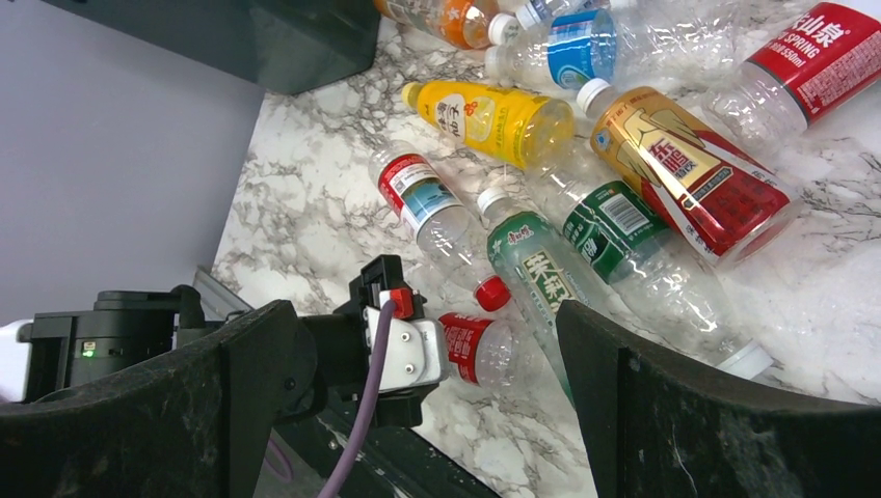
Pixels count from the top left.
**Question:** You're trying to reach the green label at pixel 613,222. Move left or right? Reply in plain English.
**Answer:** I'd say right.

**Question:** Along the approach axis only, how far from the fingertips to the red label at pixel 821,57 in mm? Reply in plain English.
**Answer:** About 182 mm, forward only.

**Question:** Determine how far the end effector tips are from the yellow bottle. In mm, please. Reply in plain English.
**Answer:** roughly 281 mm

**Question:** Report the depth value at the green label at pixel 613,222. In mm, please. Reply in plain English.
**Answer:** It's roughly 334 mm from the lens.

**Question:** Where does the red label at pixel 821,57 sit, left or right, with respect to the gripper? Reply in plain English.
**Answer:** I'd say right.

